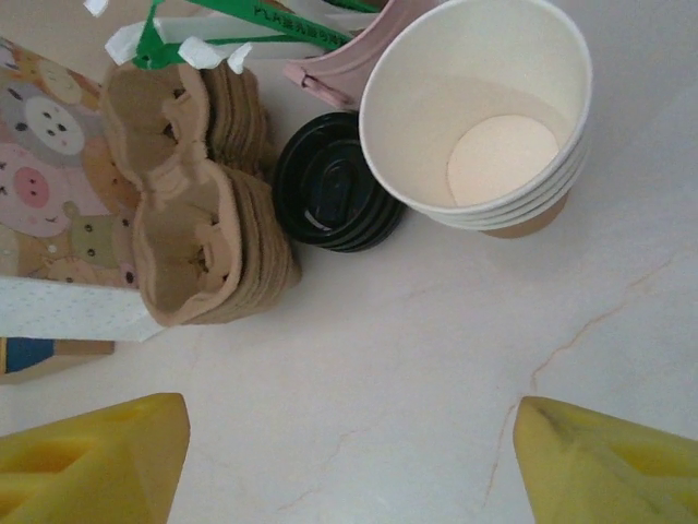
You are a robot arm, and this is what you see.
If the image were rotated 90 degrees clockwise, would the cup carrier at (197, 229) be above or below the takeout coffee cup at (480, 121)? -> above
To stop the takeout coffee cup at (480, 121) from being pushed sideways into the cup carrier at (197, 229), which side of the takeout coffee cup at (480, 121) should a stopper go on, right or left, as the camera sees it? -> left
